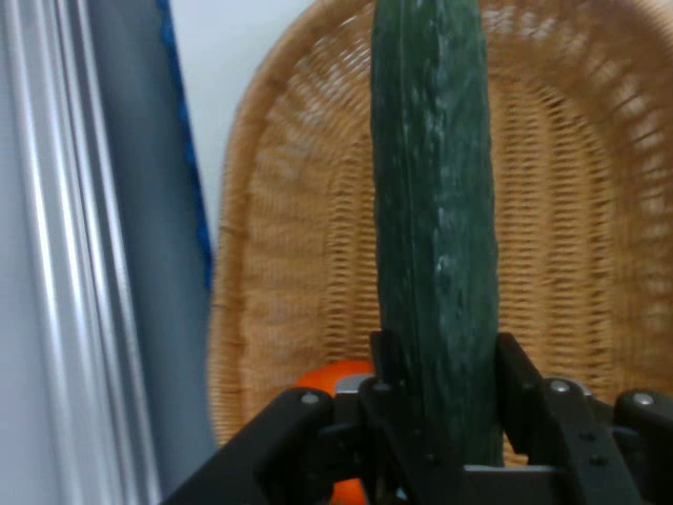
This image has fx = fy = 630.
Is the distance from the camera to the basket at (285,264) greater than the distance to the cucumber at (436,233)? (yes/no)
Yes.
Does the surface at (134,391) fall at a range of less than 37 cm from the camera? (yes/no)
No.
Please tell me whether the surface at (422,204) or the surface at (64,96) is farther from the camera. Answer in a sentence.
Ranking the surface at (422,204) and the surface at (64,96) by depth, the farther comes out as the surface at (64,96).
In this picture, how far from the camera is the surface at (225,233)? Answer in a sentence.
The surface at (225,233) sits 38.1 cm from the camera.
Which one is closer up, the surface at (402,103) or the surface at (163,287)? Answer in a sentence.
Between the surface at (402,103) and the surface at (163,287), the one that comes first in depth is the surface at (402,103).
